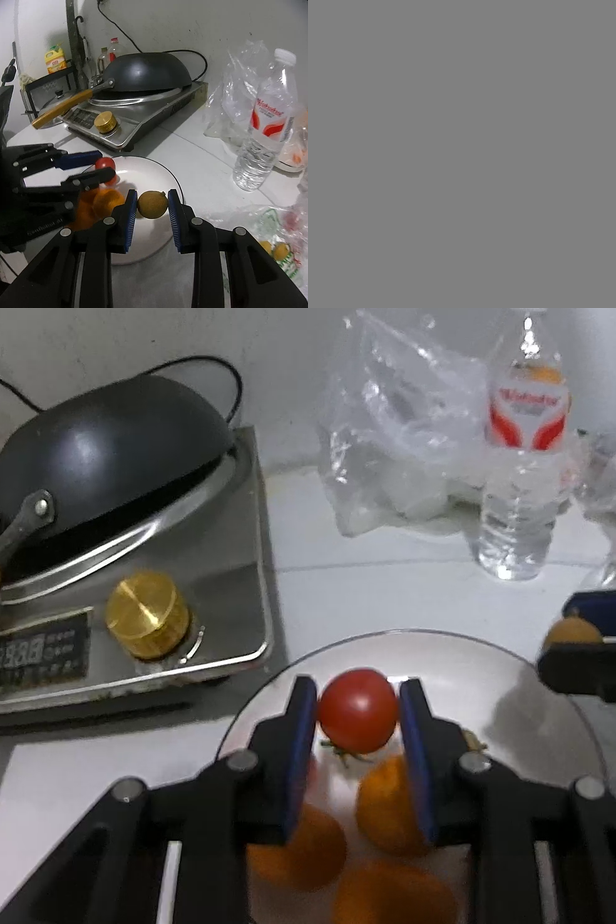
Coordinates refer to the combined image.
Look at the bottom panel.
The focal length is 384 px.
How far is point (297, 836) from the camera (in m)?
0.119
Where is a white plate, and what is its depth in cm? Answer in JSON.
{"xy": [506, 702], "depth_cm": 18.6}
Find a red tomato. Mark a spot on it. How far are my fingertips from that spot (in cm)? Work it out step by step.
Where the fingertips would meet: at (353, 694), depth ≈ 13.1 cm
Red tomato: at (358, 708), depth ≈ 11.5 cm
Forward = object depth - fingertip depth = 11.5 - 13.1 = -1.6 cm
Right of the fingertips ≈ 0.1 cm
Down from the fingertips ≈ 0.0 cm
Distance = √(forward² + right² + down²) = √((-1.6)² + 0.1² + 0.0²) = 1.6 cm
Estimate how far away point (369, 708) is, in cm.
11.5
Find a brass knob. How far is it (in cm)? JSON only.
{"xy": [148, 616], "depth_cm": 15.2}
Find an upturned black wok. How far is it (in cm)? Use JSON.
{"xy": [108, 453], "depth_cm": 24.2}
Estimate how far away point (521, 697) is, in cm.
18.2
